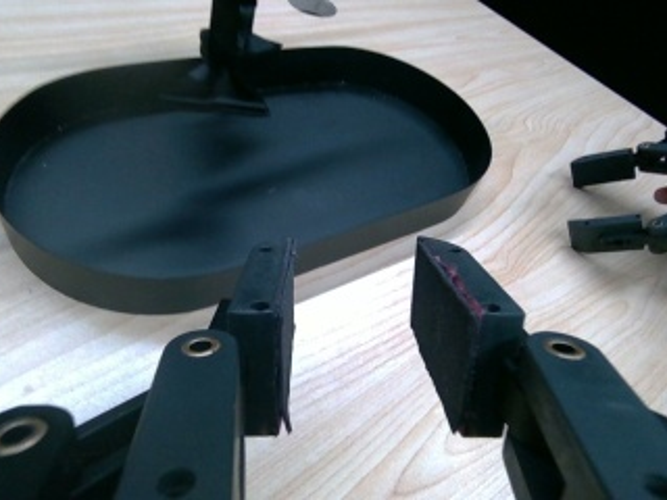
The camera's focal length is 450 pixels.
Input: Camera-to-tray wall at 128,292 range?
Output: Approximately 182 millimeters.
Input: Is the surface at 355,130 more remote from the camera than the surface at 372,230?
Output: Yes.
Input: Which sits further from the lens, the surface at 338,365 or the surface at 530,159?
Output: The surface at 530,159.
